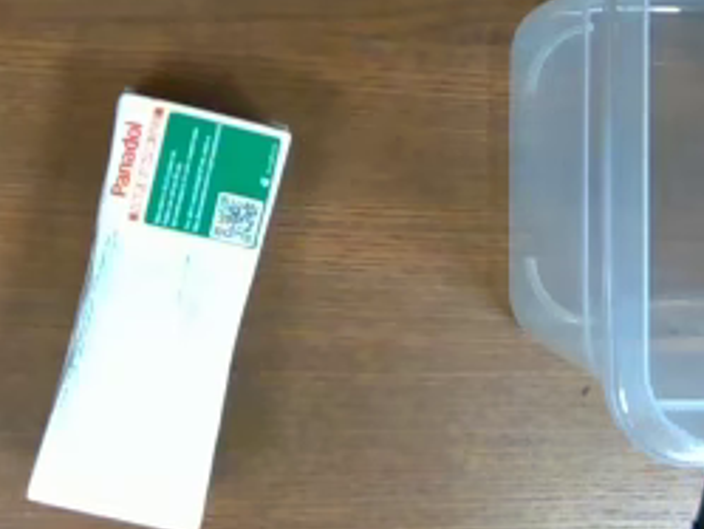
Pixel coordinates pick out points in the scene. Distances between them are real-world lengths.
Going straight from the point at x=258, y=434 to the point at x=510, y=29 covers 15.7 cm.
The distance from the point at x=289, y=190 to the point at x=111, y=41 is 7.5 cm.
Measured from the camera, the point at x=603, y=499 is 32.5 cm away.
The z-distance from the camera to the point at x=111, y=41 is 28.3 cm.
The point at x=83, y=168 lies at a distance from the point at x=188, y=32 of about 5.5 cm.
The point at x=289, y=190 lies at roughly 29.7 cm from the camera.
